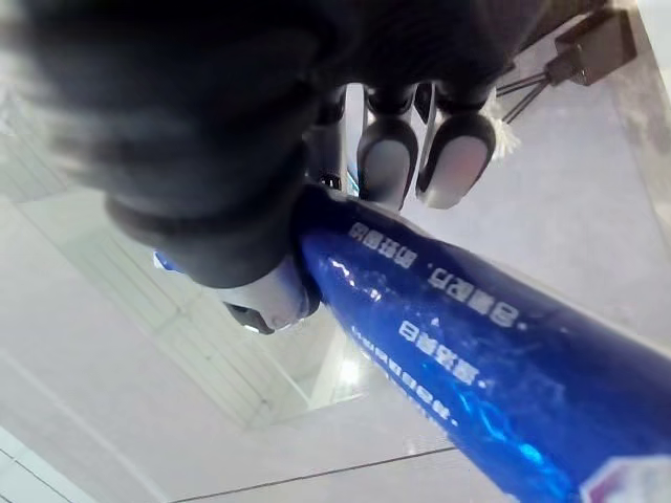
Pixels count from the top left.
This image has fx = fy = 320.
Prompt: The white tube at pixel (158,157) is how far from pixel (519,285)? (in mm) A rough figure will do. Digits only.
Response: Can't see any white tube.

Prompt: Give a pixel on a tube, and its distance along the optical axis in mm.
Response: (460,334), 63mm

